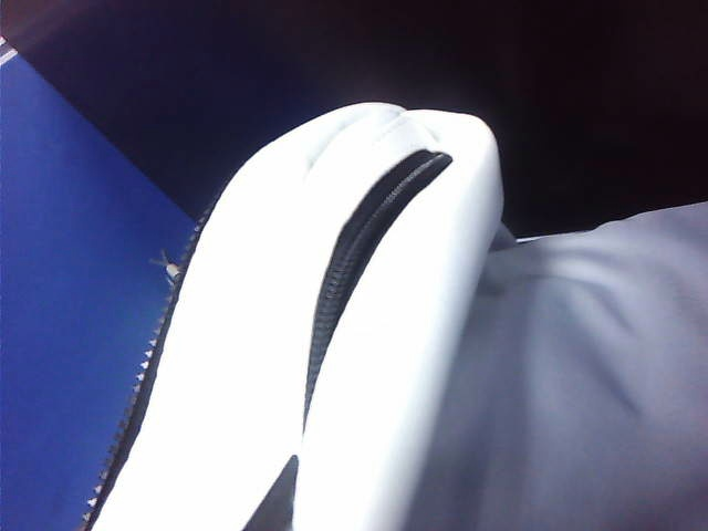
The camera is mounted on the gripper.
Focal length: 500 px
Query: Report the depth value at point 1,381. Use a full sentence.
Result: From where the picture was taken, point 1,381 is about 54.7 cm away.
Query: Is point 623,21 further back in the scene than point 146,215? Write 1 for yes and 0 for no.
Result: 0
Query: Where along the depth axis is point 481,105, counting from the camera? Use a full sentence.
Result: In this image, the depth of point 481,105 is roughly 24.7 cm.
